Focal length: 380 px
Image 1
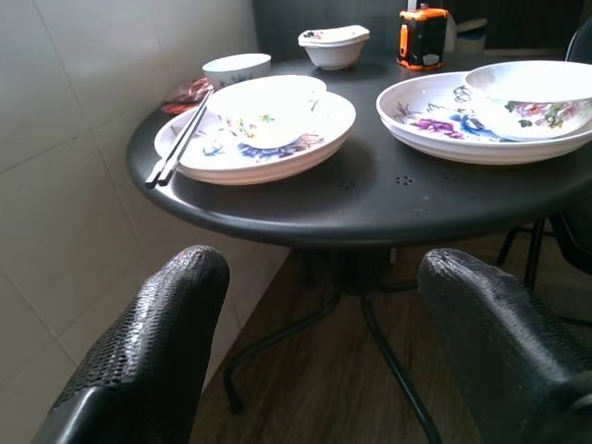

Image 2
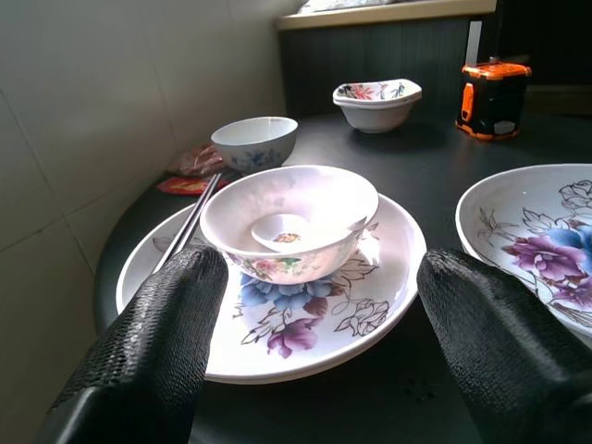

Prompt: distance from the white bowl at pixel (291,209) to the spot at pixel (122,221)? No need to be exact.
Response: Looks like 21 cm.

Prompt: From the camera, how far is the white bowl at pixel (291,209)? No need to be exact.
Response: It's about 33 cm away.

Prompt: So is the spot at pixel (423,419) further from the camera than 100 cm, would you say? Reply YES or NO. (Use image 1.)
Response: NO

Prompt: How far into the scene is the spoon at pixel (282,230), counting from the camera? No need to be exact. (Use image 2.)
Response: Roughly 33 cm from the viewpoint.

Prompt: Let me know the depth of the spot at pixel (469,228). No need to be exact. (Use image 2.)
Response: Its depth is about 29 cm.

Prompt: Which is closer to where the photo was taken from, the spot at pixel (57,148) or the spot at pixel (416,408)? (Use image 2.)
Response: The spot at pixel (416,408) is closest.

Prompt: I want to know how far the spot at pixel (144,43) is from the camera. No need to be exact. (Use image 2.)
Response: I'd estimate 49 cm.

